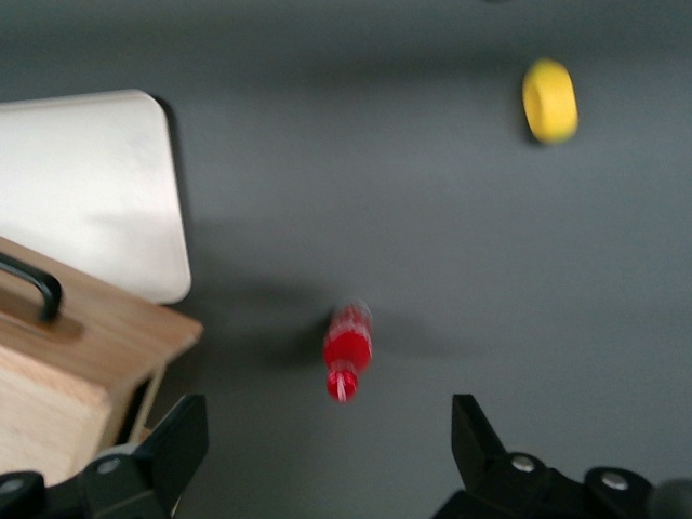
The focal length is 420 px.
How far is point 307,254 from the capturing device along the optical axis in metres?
0.550

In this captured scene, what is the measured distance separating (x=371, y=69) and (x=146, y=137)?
0.299 m

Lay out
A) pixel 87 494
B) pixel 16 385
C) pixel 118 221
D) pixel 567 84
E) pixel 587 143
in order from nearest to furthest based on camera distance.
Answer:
pixel 87 494
pixel 16 385
pixel 567 84
pixel 587 143
pixel 118 221

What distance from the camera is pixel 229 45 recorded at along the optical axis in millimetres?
509

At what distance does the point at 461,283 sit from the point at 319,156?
247 mm

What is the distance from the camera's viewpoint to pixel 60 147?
0.539 meters

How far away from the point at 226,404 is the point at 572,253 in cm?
51.5

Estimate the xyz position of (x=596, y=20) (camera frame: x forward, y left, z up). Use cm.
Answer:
(48.6, -28.9, 28.3)

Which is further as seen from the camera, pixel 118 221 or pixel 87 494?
pixel 118 221

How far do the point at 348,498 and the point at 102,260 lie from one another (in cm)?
49.0

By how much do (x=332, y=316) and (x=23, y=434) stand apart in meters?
0.344

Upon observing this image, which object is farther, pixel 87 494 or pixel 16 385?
pixel 16 385

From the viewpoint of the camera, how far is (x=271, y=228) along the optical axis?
547mm

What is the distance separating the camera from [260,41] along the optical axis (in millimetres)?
507

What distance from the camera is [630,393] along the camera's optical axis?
0.563 metres

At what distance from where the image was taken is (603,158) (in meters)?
0.512

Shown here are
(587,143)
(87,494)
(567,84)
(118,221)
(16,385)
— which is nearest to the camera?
(87,494)

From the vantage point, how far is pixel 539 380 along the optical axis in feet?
1.855

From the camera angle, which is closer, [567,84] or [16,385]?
[16,385]

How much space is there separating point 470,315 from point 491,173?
186 millimetres

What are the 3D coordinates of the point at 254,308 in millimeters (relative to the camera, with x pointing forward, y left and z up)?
(567, 131, -66)

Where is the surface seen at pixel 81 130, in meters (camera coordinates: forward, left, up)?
(0.534, 0.349, 0.168)

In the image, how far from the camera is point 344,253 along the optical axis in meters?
0.548
